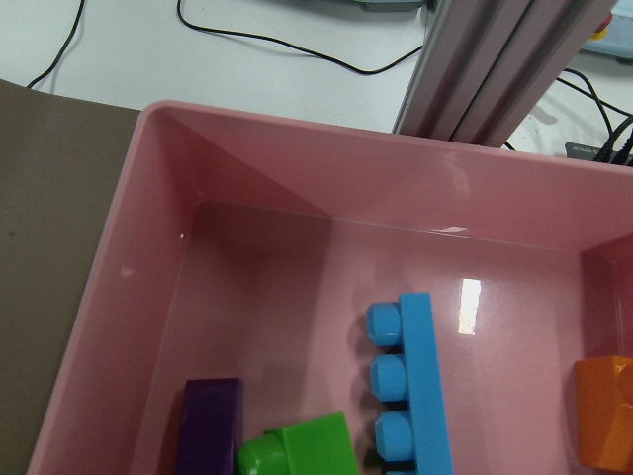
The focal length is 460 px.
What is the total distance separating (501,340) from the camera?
12.05 inches

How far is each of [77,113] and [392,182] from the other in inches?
9.98

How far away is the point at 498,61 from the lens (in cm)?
21.4

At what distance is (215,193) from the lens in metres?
0.321

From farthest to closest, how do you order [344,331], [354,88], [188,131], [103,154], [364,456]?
1. [354,88]
2. [103,154]
3. [344,331]
4. [364,456]
5. [188,131]

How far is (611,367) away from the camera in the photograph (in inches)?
10.55

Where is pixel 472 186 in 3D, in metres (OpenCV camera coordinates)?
(0.091, -0.029, 0.271)

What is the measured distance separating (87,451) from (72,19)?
19.78 inches

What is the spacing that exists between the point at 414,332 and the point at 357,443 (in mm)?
78

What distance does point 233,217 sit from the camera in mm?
327

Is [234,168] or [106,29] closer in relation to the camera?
[234,168]

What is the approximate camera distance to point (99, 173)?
338 mm

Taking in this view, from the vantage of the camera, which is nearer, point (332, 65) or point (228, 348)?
point (228, 348)

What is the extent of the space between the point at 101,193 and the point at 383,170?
206 millimetres

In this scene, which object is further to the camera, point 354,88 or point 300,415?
point 354,88

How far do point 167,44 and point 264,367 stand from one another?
404mm

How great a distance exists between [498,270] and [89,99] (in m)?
0.440

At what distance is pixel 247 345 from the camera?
29.6cm

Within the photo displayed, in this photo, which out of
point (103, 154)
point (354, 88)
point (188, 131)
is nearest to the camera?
point (188, 131)

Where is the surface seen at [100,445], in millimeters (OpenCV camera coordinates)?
(-109, 105, 228)

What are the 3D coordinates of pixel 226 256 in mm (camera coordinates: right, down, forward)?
(-63, 14, 316)

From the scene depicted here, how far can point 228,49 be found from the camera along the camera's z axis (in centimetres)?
52.3

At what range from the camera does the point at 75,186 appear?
13.10 inches
